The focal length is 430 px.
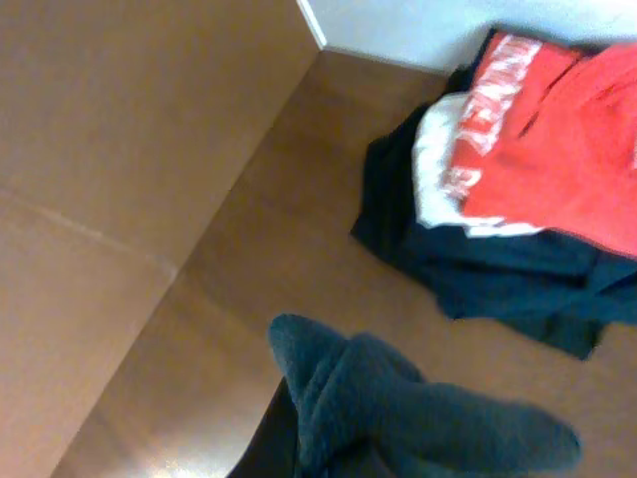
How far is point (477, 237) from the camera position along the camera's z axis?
417 mm

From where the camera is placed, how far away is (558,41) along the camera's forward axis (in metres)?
0.437

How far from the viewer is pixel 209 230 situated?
0.633 meters

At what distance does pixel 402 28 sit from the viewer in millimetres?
551

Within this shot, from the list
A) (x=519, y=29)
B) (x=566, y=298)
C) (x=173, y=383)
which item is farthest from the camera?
(x=173, y=383)

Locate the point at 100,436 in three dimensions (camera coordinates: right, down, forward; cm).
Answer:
(-29.6, 26.7, 57.7)

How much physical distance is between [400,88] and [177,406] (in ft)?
1.700

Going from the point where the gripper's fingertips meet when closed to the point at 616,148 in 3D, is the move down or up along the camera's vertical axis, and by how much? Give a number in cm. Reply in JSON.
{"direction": "up", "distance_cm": 10.8}

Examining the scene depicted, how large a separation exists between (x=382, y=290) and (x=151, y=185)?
0.307m

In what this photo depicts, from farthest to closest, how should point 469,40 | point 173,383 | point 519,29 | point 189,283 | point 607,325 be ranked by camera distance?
point 189,283
point 173,383
point 469,40
point 519,29
point 607,325

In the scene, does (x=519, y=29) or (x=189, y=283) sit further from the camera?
(x=189, y=283)

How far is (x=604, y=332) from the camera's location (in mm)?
407

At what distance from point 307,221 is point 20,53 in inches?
13.65

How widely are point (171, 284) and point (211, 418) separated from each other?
0.653 ft

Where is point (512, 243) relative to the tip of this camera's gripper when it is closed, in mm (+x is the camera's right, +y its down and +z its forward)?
(182, -30, 306)

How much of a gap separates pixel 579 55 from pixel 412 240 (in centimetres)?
23.0

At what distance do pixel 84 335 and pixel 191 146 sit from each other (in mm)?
273

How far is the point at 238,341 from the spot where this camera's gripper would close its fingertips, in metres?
0.475

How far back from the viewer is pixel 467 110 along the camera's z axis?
1.348 ft

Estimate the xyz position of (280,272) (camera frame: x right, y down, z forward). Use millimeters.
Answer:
(-49, 44, 562)

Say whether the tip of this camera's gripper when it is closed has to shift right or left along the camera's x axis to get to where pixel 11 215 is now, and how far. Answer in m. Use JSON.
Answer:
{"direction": "left", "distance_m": 0.295}

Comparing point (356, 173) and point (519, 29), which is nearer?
point (519, 29)

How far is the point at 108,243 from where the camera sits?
510mm

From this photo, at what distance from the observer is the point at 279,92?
2.108ft

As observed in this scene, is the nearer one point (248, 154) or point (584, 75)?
point (584, 75)

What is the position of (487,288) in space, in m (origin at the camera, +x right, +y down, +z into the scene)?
(0.159, 0.047, 0.405)

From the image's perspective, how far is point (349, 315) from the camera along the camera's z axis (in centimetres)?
50.8
